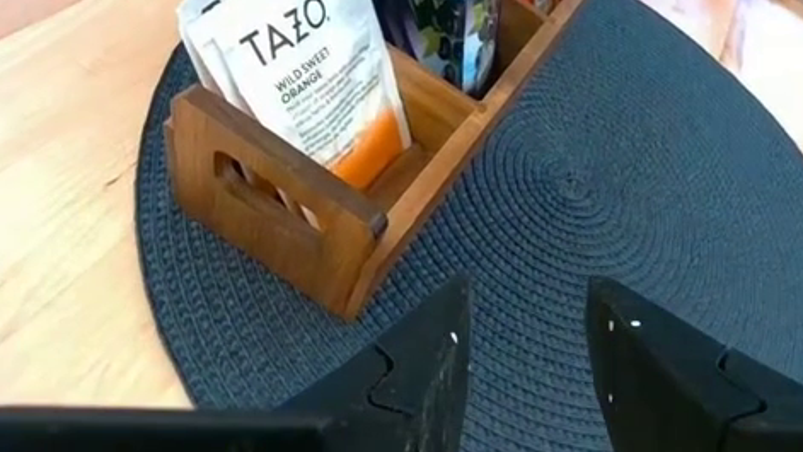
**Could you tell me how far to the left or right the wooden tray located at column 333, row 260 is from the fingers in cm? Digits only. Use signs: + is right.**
-5.1

